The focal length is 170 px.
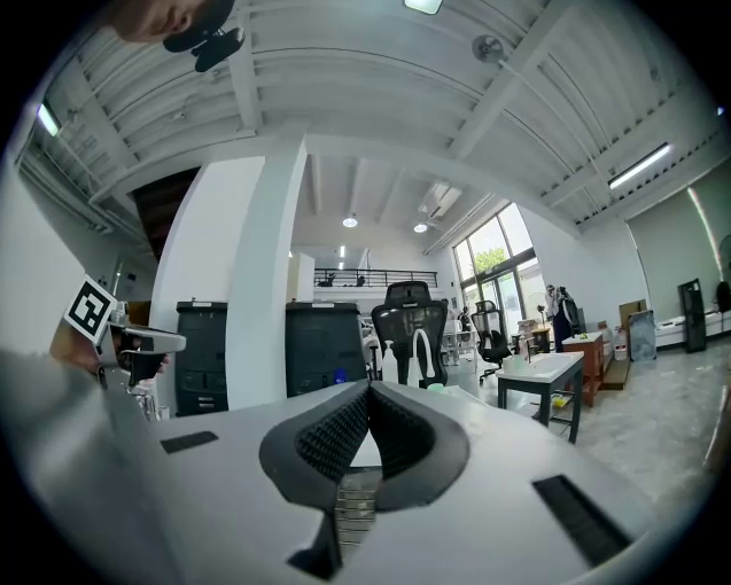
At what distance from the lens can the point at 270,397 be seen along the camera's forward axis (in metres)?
0.62

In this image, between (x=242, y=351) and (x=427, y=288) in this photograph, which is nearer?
(x=242, y=351)

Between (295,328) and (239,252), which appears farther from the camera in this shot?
(295,328)

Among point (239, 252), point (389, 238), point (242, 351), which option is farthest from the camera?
point (389, 238)

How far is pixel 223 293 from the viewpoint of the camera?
161.6 cm

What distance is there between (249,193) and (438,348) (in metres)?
2.96

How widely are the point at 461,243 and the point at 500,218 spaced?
79.57 inches

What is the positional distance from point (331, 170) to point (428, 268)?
5.39m

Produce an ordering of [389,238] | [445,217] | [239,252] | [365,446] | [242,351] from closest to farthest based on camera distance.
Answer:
[365,446] < [242,351] < [239,252] < [445,217] < [389,238]

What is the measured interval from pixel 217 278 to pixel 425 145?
249.6 cm

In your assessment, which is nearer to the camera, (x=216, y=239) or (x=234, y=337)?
(x=234, y=337)

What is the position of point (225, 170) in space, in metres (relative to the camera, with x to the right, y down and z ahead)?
(-1.539, -1.343, 1.371)

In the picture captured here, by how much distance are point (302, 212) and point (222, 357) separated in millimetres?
7113

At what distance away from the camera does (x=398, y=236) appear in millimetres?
7296

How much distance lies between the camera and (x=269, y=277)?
0.74 meters

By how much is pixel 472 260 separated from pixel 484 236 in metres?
1.04

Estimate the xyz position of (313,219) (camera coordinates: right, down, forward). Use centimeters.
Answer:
(-215.4, -303.5, 677.5)

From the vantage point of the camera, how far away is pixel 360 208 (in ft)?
21.66

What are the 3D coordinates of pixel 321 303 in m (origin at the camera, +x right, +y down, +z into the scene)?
(-0.261, 0.065, 1.017)

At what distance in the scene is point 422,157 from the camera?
1365 millimetres

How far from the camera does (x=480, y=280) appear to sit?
18.590 feet

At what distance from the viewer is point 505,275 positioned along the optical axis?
15.461 ft

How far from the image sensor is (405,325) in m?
1.16
